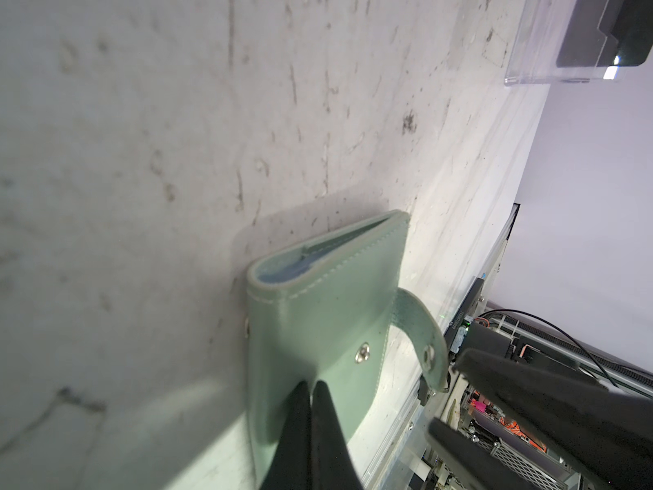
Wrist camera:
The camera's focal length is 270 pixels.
Question: Is the dark credit card located at (607, 33) set back farther from the camera than point (569, 326)? Format: JSON
Answer: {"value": false}

Question: Which sits closer to the camera, point (312, 90) or point (588, 116), in this frame? Format: JSON
Answer: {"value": "point (312, 90)"}

Question: For this image, determine the depth of point (378, 279). (in meters) Roughly is fine. Format: JSON
Answer: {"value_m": 0.11}

Question: How far off is point (505, 27) from whoever took this picture? (in meters) Roughly is fine. Format: JSON
Answer: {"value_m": 0.14}

